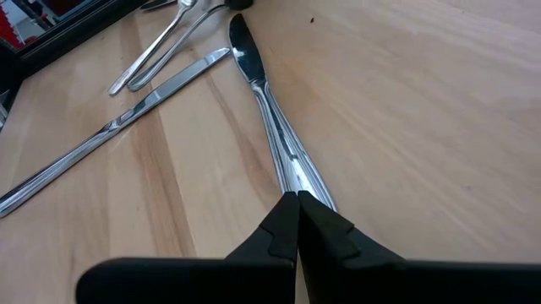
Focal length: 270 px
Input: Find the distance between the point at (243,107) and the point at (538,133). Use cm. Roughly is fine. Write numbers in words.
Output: Fourteen centimetres.
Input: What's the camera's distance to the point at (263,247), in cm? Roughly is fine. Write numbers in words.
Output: Six centimetres.
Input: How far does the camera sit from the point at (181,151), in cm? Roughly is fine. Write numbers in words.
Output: Seventeen centimetres.
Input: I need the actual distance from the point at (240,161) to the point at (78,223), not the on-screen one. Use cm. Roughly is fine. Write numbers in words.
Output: Twelve centimetres.
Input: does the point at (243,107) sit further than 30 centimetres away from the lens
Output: Nope.
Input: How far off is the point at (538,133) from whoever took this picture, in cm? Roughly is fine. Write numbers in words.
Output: Eleven centimetres.
